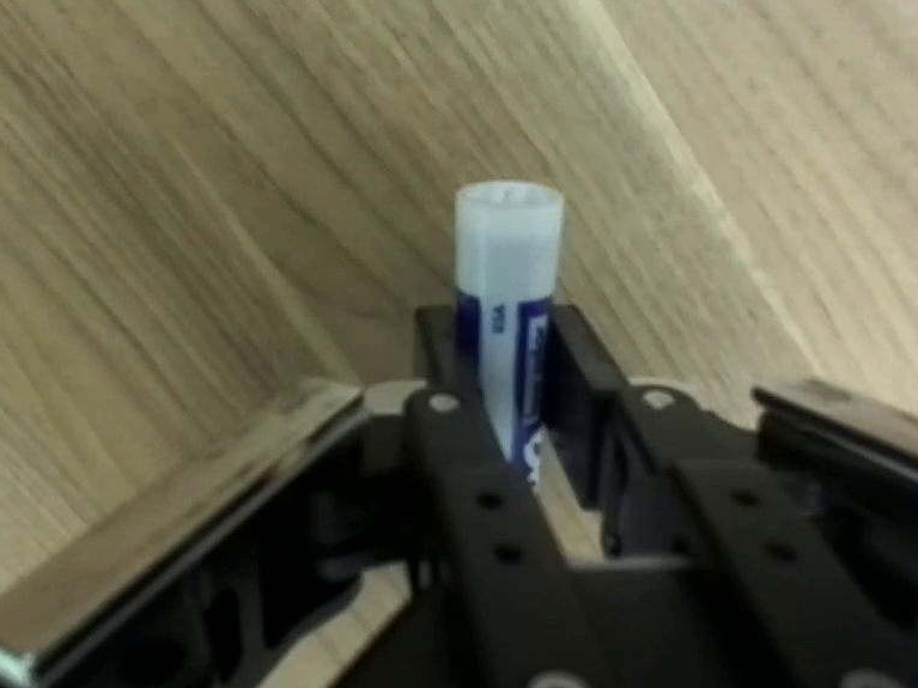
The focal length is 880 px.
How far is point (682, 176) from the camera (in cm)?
21.9
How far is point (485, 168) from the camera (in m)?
0.225
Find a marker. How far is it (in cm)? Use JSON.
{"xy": [506, 208], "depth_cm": 14.9}
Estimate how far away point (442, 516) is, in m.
0.097
